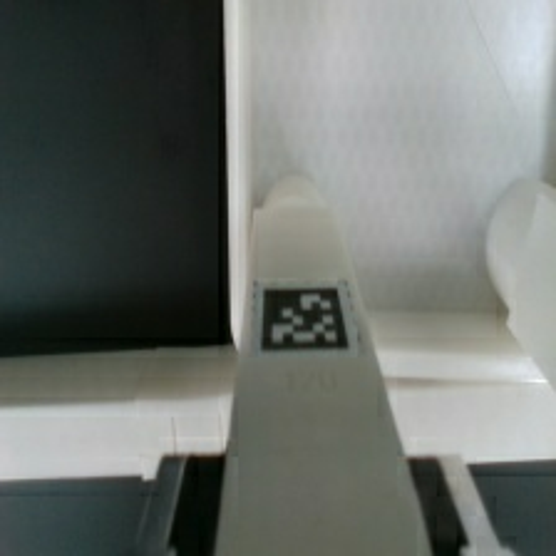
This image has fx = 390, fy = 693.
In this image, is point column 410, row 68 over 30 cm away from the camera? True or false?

False.

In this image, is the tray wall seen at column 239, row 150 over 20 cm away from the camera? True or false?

False.

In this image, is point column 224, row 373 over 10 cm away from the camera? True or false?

True.

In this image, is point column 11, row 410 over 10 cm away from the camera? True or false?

True.

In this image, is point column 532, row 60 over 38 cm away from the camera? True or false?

False.

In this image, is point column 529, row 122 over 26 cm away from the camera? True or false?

False.

